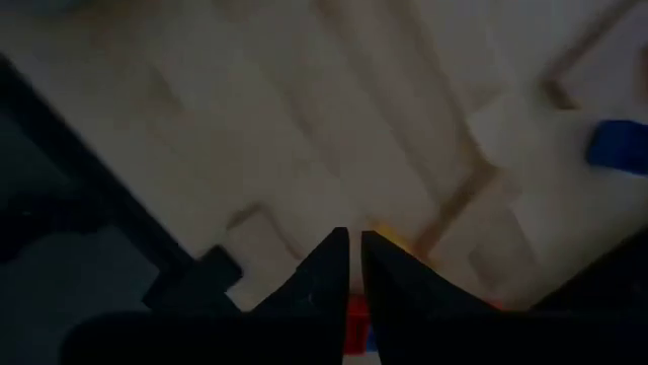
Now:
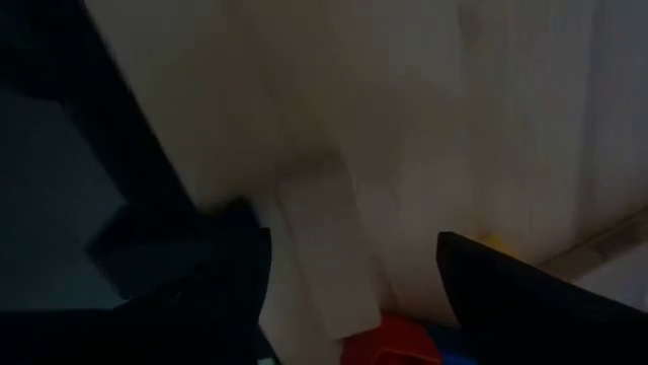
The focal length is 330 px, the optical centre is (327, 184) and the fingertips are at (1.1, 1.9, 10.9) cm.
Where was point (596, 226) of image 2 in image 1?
[448, 197]
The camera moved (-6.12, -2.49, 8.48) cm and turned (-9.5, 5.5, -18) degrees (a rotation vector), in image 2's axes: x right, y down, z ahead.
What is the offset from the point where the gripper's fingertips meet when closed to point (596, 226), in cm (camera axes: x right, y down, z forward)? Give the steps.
Match in image 1: (448, 197)
Lens distortion: small
With the camera's turn undone = (448, 197) rotated by (9.5, -5.5, 18) degrees = (412, 174)
Shift in x = 412 - 596 = -184 px
Pixels from centre = 412 - 327 = 85 px
Depth = (focal length · move right - pixels from centre · move ahead) / shift = (330 · (-6.12) - 85 · 8.48) / (-184) = (-2019.6 - 720.8) / (-184) = -2740.4 / (-184) = 14.9 cm
Right of the camera ≈ 12.4 cm
Down from the camera ≈ 1.9 cm
From the fingertips = (right, down, depth) - fingertips = (12.4, 1.9, 14.9) - (1.1, 1.9, 10.9) = (11.3, 0.0, 4.0) cm
Between the fingers? no
